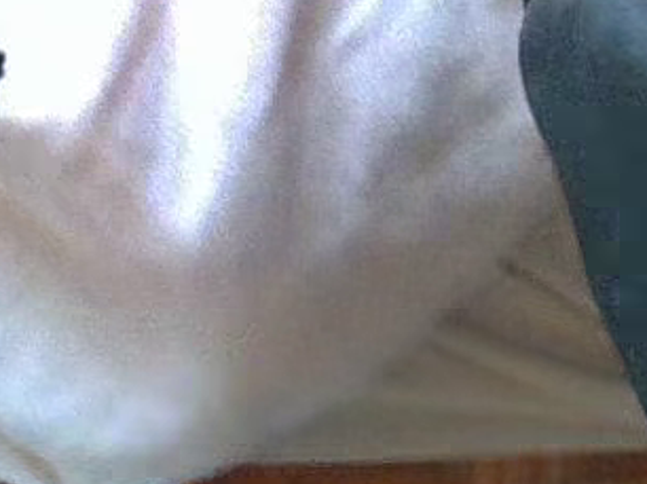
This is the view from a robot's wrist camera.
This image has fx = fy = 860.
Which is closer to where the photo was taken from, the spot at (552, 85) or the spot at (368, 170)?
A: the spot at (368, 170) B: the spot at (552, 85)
B
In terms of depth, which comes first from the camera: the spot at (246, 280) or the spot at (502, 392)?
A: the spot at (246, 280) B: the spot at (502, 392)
A
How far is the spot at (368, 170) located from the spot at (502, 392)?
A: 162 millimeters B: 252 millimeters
A
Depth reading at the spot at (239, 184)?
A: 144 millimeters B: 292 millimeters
A
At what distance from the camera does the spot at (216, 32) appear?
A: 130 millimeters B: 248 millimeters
A
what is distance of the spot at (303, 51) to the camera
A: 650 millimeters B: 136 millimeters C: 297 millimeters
B
